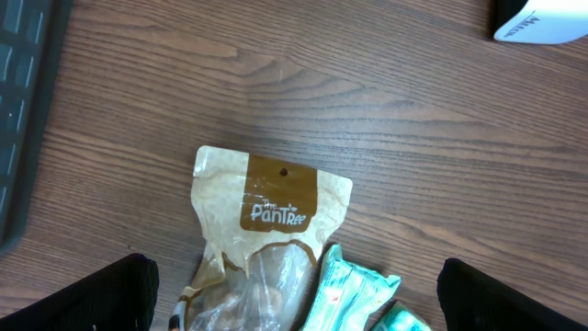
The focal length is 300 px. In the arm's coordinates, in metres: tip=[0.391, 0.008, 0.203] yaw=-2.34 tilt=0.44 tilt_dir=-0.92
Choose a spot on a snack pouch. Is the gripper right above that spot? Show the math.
Snack pouch: pixel (270, 203)
Where the gripper would land: (280, 202)
Gap right in the image ≈ -0.008 m
Gap up in the image ≈ -0.001 m
Image right, in the arm's axes = (cos(yaw), sin(yaw)) = (cos(-2.34), sin(-2.34)) = (-0.696, -0.718)
Image up, in the arm's axes = (-sin(yaw), cos(yaw)) = (0.718, -0.696)
Move = gap right × image right + gap up × image up = -0.008 × (-0.696, -0.718) + (-0.001) × (0.718, -0.696) = (0.005, 0.006) m
Goal = tip + move = (0.391, 0.008) + (0.005, 0.006) = (0.396, 0.014) m
Length of the move = √(0.005² + 0.006²) = 0.008 m
Lined up (within 0.02 m)? 0.008 < 0.02, so yes
